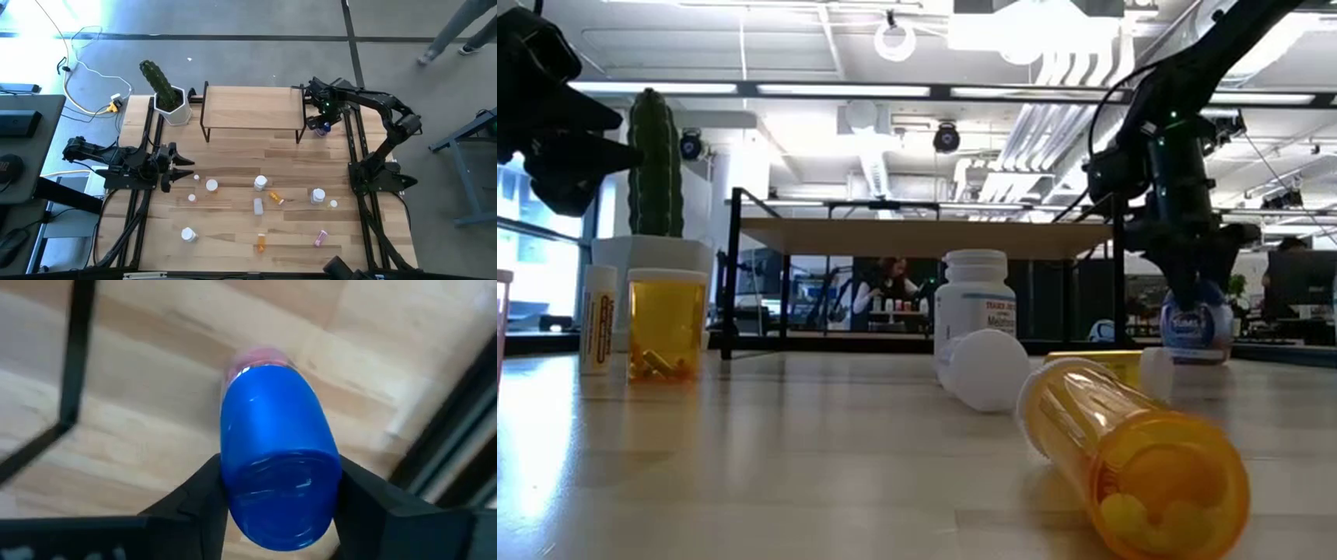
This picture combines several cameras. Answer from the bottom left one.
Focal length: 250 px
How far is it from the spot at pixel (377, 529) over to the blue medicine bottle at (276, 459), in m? The spot at pixel (377, 529) and the blue medicine bottle at (276, 459) are 0.032 m apart.
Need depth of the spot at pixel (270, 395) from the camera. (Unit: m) The estimated depth of the spot at pixel (270, 395) from the camera is 0.093 m.
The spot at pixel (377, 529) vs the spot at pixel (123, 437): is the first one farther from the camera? No
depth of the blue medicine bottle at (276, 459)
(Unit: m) Measured from the camera, the blue medicine bottle at (276, 459) is 0.077 m away.
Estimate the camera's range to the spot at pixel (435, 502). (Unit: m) The estimated depth of the spot at pixel (435, 502) from the camera is 0.212 m.
